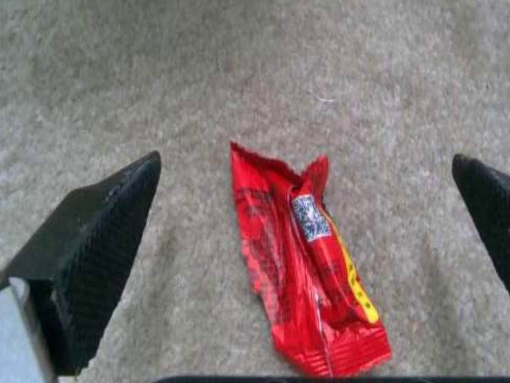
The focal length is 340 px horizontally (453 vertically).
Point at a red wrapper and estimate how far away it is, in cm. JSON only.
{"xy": [327, 329], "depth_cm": 12.5}
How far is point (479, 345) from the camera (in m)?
0.15
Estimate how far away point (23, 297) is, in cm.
6.3
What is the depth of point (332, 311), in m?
0.12
